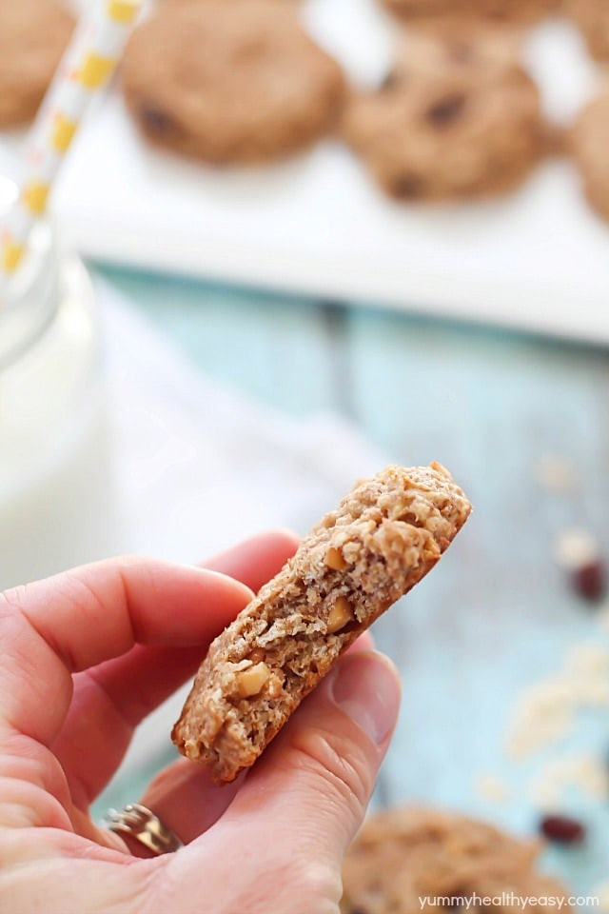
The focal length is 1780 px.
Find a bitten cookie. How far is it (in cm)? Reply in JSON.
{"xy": [315, 612], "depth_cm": 33.2}
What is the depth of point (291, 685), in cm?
33.4
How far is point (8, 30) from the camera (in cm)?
66.4
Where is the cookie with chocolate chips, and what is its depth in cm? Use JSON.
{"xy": [449, 119], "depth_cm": 62.4}
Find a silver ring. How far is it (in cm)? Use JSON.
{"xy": [143, 828], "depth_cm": 38.5}
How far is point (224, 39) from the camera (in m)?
0.661
